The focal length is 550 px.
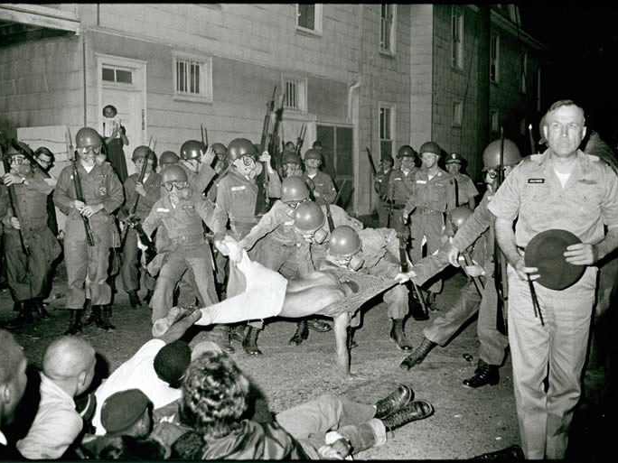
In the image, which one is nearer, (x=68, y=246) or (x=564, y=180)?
(x=564, y=180)

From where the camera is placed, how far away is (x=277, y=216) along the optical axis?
6562 mm

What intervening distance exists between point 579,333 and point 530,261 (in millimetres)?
569

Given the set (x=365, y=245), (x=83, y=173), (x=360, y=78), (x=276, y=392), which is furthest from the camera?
(x=360, y=78)

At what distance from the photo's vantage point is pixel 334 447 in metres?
3.47

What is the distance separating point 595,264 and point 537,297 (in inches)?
16.7

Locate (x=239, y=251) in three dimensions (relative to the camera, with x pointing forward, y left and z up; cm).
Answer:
(542, 68, -19)

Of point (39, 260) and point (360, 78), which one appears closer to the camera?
point (39, 260)

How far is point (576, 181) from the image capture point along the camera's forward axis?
3458 mm

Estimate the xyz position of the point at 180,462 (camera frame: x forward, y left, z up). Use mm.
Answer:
(2658, 617, -1109)

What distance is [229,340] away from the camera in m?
6.54

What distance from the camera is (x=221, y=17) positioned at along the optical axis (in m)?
12.2

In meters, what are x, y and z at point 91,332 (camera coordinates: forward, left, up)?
(6.81, 2.67, -1.24)

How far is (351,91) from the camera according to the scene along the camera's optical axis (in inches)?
665

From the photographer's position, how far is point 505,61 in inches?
1050

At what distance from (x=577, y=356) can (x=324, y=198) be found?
6636 mm

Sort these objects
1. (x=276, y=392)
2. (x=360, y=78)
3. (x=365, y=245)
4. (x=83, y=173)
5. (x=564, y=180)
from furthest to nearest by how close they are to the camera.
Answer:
(x=360, y=78), (x=83, y=173), (x=365, y=245), (x=276, y=392), (x=564, y=180)

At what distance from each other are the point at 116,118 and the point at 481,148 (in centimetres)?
659

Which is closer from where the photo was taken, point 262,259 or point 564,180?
point 564,180

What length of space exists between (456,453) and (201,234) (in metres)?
3.99

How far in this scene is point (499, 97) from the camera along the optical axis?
85.0 feet

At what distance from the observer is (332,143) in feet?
52.6

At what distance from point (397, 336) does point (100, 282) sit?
370cm
